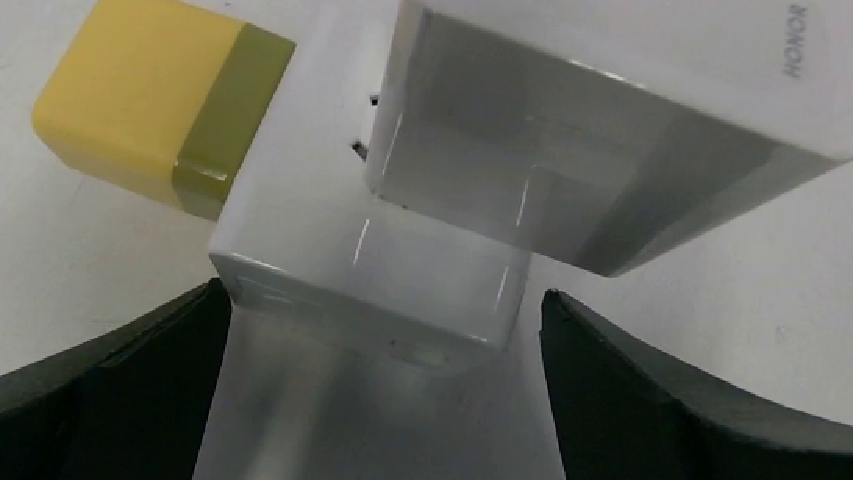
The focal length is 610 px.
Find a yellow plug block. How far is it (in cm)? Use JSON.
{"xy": [153, 100], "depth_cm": 12.5}
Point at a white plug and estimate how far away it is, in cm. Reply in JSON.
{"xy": [622, 68], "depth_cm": 6.5}
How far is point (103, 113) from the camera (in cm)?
12.4
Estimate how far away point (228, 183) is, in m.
0.12
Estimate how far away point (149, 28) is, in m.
0.13
